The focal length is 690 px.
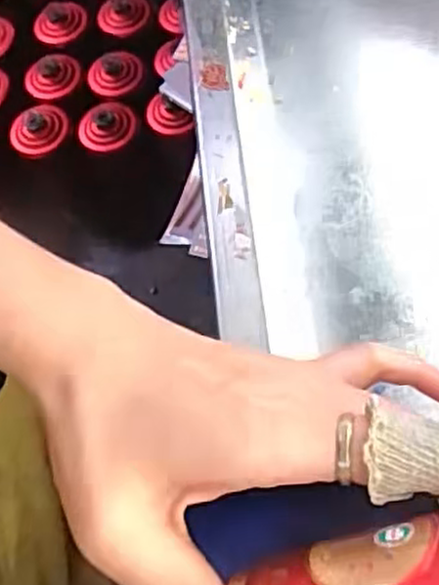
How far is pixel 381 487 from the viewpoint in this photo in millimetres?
213

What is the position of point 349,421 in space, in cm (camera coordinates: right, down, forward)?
(4.1, 3.9, 22.4)

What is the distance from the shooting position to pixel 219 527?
23.6 centimetres

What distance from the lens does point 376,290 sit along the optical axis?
1.126ft

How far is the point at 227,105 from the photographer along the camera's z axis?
38.8 cm

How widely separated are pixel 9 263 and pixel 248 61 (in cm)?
19.6

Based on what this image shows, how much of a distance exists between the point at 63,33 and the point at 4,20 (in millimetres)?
86

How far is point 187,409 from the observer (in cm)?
23.8

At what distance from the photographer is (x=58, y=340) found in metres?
0.262

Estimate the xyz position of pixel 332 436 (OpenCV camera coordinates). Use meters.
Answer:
(0.036, 0.044, 0.224)

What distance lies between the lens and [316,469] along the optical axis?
0.731 ft

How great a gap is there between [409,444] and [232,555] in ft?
0.215

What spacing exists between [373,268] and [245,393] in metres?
0.140

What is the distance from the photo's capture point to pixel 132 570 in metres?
0.228

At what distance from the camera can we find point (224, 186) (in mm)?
369

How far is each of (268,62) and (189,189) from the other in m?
0.285

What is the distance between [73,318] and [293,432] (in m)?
0.095

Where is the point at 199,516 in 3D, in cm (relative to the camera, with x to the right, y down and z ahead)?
(-0.4, 6.8, 23.7)
